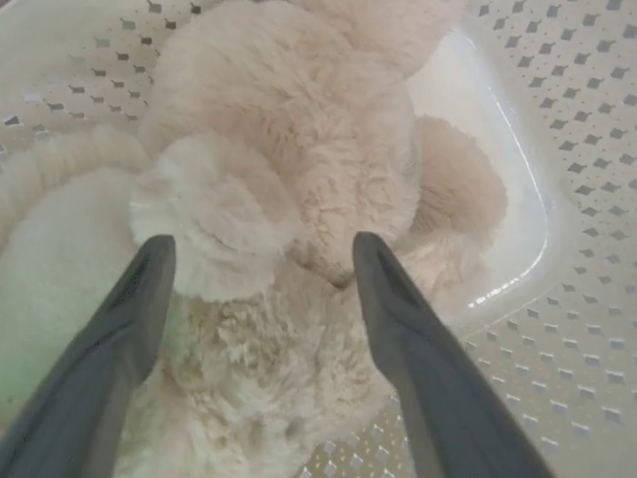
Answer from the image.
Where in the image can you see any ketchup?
No ketchup in this image.
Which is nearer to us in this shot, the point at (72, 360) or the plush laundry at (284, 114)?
The point at (72, 360).
